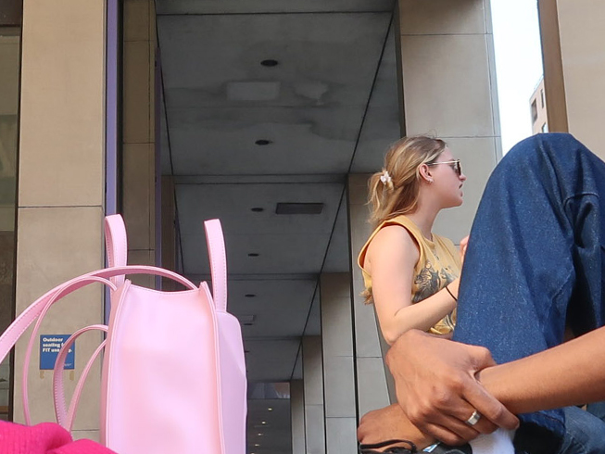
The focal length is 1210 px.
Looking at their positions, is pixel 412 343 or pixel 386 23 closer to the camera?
pixel 412 343

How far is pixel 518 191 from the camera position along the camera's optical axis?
1.83 m

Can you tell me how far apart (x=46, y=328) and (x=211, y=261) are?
174 inches

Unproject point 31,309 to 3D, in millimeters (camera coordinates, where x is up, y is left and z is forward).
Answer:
(-150, 489, 2152)

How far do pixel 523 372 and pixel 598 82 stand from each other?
4102 mm

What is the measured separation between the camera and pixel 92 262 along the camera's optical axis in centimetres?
638

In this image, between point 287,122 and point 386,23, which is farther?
point 287,122

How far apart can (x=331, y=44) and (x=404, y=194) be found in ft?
28.8

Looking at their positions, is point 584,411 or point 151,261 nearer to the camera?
point 584,411

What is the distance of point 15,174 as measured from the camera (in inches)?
256

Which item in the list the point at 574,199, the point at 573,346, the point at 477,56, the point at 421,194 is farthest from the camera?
the point at 477,56

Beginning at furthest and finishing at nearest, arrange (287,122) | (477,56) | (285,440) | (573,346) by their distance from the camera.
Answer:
(285,440), (287,122), (477,56), (573,346)

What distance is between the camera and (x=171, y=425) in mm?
1994

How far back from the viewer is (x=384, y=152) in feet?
57.4

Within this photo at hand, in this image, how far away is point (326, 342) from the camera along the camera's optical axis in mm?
21266

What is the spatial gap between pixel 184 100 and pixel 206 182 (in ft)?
10.2

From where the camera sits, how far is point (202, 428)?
200 cm

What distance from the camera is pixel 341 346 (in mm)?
20534

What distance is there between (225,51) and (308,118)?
2.55 metres

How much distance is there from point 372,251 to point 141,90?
7805 millimetres

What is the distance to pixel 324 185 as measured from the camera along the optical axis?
728 inches

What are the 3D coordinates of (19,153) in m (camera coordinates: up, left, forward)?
(0.40, 1.55, 6.51)

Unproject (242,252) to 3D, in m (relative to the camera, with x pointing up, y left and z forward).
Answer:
(-0.45, 1.09, 21.65)
